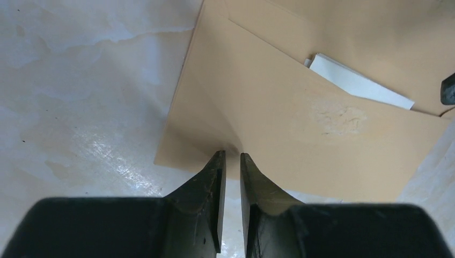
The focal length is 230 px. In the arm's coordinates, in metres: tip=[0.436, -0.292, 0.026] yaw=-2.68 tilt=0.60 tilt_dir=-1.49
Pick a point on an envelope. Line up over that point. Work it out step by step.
Envelope: pixel (338, 145)
Going straight down, the gripper lands at: (229, 155)
Offset right in the image ≈ 0.086 m
Offset up in the image ≈ -0.002 m
Image right, in the arm's axes = (cos(yaw), sin(yaw)) = (cos(-2.68), sin(-2.68)) = (-0.895, -0.445)
Image up, in the arm's axes = (-sin(yaw), cos(yaw)) = (0.445, -0.895)
Move = offset right * image right + offset up * image up = 0.086 * (-0.895, -0.445) + (-0.002) * (0.445, -0.895) = (-0.078, -0.036) m
Goal = tip + move = (0.436, -0.292) + (-0.078, -0.036) = (0.358, -0.328) m
Distance to move = sqrt((-0.078)^2 + (-0.036)^2) = 0.086 m
Lined up before the move (within 0.02 m)? 0.086 >= 0.02, so no
